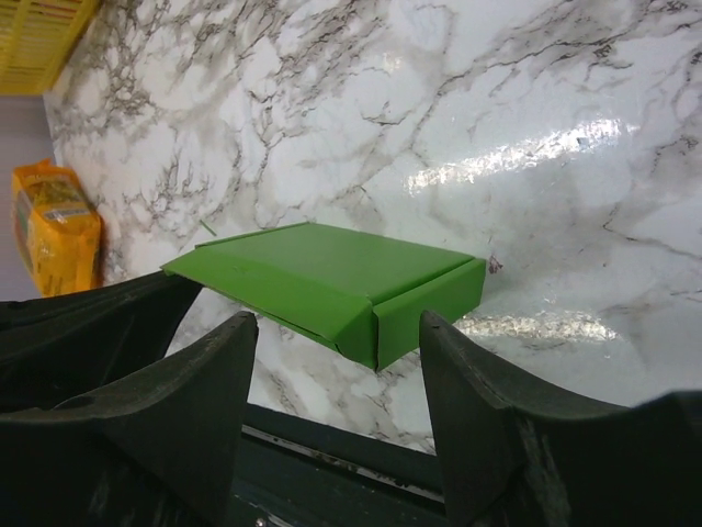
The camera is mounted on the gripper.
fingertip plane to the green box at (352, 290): 1.7 centimetres
